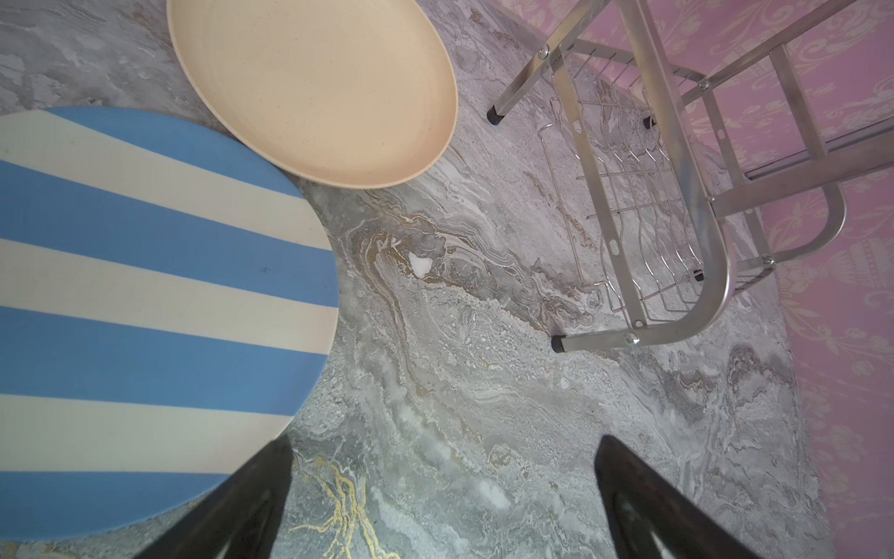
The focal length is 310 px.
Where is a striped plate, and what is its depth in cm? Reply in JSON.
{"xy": [169, 280], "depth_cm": 17.8}
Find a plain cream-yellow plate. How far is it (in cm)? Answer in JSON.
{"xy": [327, 80], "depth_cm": 24.9}
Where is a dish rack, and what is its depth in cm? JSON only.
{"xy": [666, 272], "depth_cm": 42.9}
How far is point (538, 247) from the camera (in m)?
0.325
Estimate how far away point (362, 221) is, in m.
0.243
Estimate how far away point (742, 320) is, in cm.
50.4
